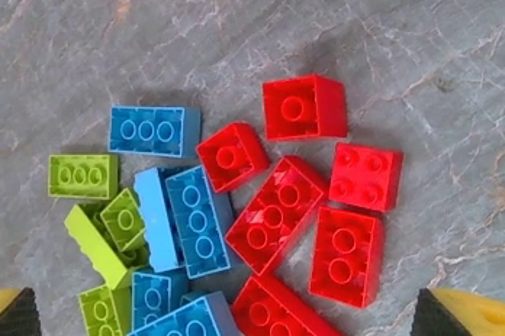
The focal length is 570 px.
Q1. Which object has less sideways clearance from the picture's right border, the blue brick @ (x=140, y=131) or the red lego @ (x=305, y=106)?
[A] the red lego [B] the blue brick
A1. [A]

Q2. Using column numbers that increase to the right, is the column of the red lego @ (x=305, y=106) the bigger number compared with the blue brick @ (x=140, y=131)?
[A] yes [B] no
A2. [A]

